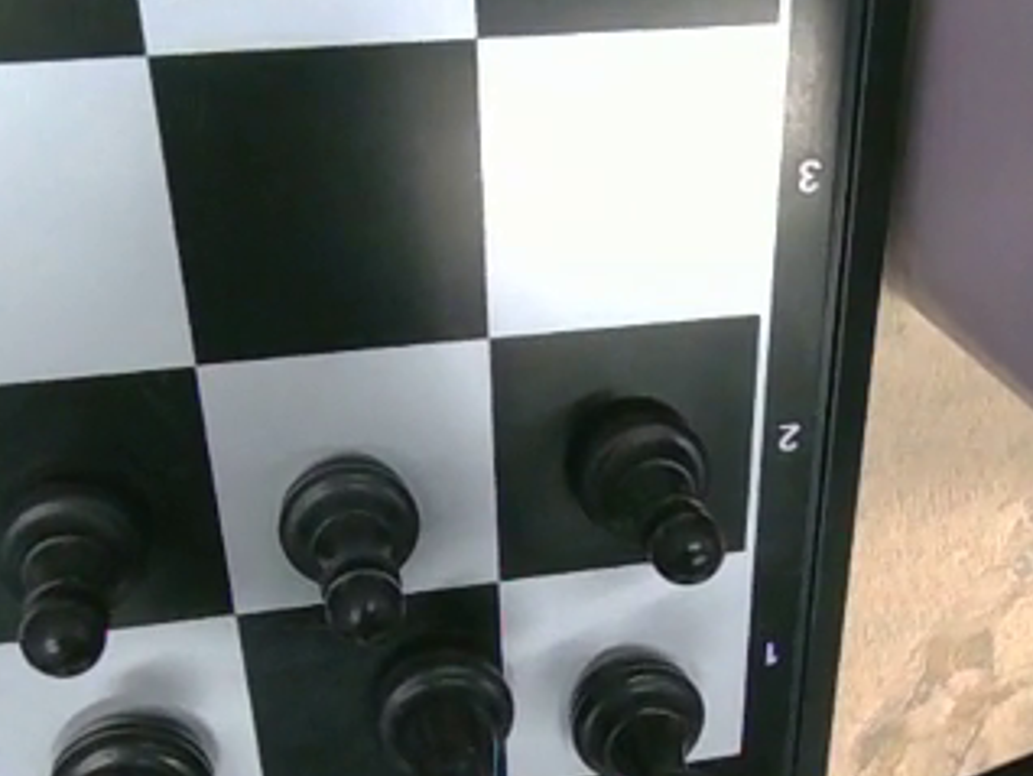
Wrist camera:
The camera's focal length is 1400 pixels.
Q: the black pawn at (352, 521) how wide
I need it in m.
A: Roughly 0.014 meters.
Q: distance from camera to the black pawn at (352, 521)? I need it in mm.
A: 155 millimeters from the camera.
